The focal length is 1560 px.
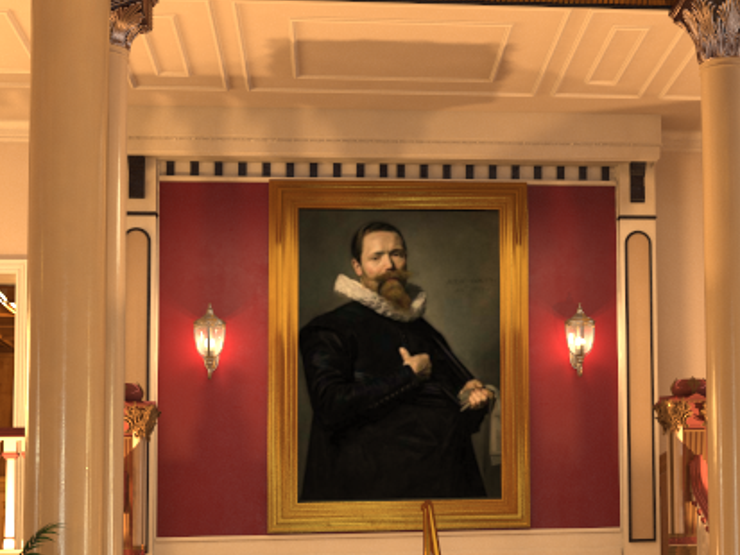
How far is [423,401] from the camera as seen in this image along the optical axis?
15.3m

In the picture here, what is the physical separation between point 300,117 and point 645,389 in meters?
4.30

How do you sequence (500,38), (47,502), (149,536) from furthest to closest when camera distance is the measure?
(149,536)
(500,38)
(47,502)

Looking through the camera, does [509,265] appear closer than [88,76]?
No

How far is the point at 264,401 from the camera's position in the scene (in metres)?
15.3

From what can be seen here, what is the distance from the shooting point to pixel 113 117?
35.1 feet

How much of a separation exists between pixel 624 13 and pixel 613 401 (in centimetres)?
429

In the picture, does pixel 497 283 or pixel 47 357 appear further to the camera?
pixel 497 283

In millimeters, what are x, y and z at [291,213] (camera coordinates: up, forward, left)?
(600, 15565, 743)

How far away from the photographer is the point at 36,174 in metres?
7.36

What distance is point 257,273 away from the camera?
15502 millimetres

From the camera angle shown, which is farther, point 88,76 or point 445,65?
point 445,65

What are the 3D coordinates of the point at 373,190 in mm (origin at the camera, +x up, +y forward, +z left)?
(838, 15602, -54)

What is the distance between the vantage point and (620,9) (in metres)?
12.6

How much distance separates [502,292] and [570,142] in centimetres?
161

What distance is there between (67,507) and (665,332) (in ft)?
31.9

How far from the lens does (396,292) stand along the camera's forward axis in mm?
15473

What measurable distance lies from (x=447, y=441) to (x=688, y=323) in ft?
9.17

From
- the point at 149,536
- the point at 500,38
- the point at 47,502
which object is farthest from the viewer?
the point at 149,536

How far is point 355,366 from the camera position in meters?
15.3

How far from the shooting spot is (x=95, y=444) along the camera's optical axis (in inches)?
283

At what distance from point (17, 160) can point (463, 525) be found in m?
5.65

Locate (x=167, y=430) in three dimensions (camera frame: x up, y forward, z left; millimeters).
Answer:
(-1484, 15202, 1889)
